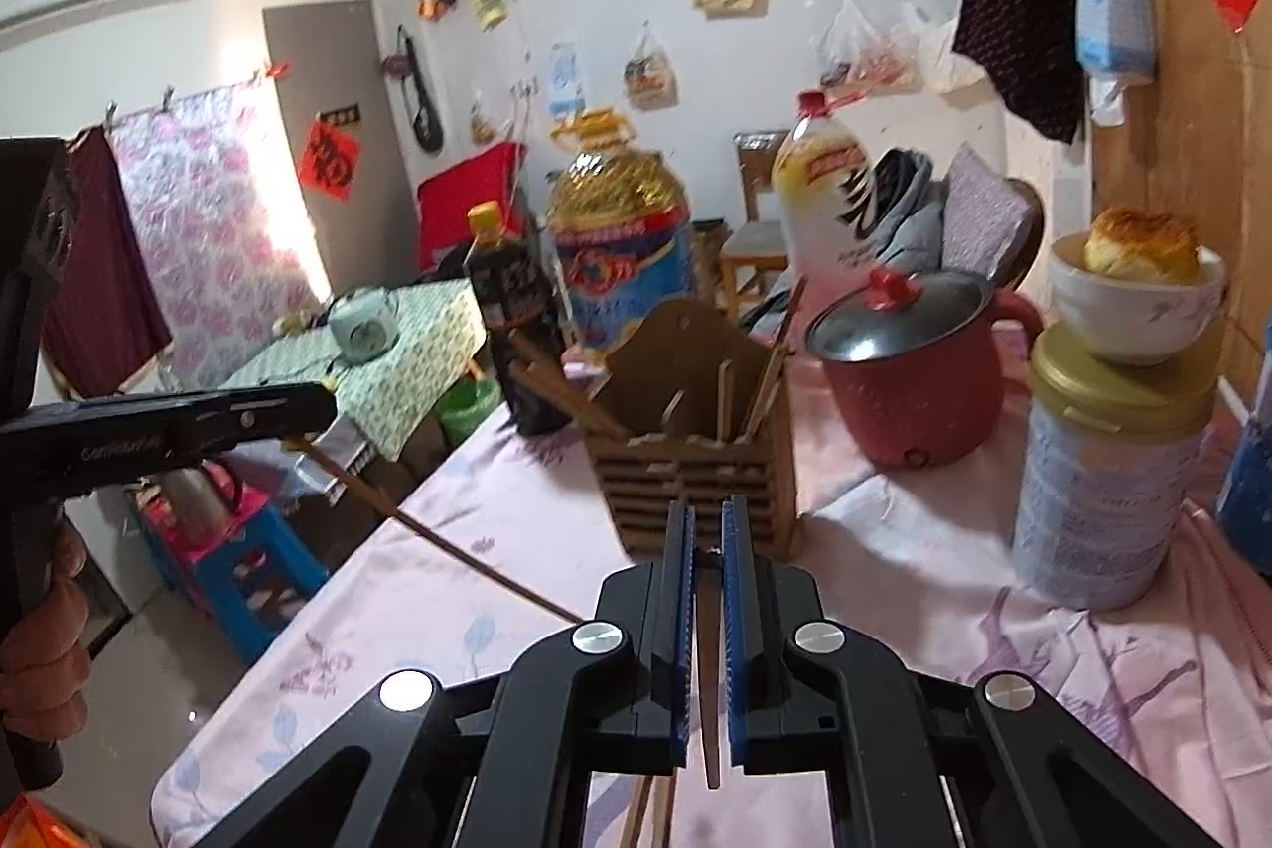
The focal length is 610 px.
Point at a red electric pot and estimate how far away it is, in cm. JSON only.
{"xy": [905, 349], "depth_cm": 44.9}
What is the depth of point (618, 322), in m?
0.696
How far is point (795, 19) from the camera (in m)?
2.242
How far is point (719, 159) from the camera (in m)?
2.652
